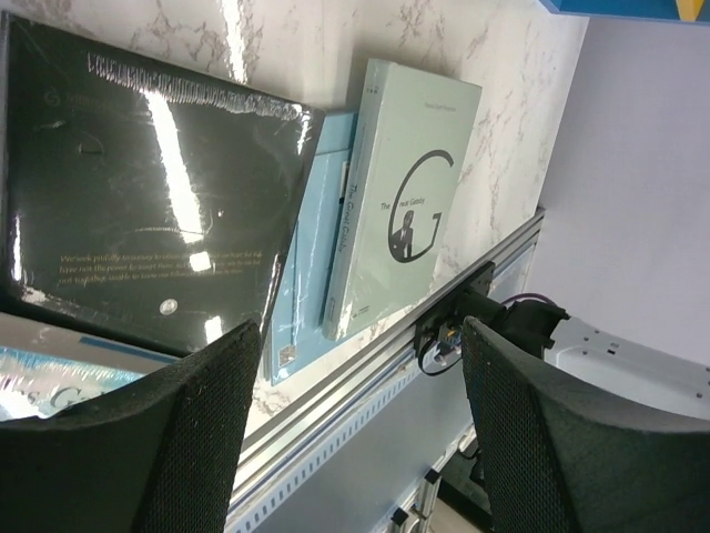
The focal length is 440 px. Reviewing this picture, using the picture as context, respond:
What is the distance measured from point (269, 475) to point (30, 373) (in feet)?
1.030

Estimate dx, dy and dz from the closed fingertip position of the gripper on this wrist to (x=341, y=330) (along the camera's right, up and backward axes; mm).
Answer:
(-15, -33, -214)

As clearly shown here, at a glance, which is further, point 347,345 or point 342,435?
point 342,435

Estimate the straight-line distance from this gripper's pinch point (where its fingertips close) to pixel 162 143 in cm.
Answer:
12.7

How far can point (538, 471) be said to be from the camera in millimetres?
80

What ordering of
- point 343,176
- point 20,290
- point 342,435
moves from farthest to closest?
point 342,435, point 343,176, point 20,290

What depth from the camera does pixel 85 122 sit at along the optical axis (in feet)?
0.574

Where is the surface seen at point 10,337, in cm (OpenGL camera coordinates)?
(-13.4, -2.6, -16.4)

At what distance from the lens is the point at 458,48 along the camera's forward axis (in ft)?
1.287

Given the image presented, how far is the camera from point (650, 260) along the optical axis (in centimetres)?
72.5

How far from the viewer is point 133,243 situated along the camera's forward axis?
210 millimetres

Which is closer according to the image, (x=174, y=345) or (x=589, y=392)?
(x=589, y=392)

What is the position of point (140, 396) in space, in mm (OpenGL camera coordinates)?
(-42, -24, -82)

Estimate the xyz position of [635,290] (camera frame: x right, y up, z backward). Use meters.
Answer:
(0.483, -0.039, -0.762)

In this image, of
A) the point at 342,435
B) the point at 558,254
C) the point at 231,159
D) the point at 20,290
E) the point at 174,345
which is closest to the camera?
the point at 20,290

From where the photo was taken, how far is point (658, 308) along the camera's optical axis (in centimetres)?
74.6

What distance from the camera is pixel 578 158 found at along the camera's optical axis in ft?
2.404

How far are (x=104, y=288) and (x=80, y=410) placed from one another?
154mm

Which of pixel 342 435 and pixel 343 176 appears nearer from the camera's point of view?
pixel 343 176

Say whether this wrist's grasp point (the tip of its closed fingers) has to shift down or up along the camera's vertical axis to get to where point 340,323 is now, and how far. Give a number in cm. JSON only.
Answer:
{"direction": "down", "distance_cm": 2.7}

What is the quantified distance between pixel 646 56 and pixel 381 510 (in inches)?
32.95

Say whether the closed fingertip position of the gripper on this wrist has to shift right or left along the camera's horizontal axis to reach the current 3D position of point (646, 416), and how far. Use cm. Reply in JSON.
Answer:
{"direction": "right", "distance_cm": 4.4}

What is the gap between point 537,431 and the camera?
0.261ft

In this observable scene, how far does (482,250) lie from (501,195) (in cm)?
8.4

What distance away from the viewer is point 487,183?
22.10 inches

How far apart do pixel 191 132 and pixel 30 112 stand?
63mm

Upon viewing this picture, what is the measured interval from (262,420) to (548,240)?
2.157 ft
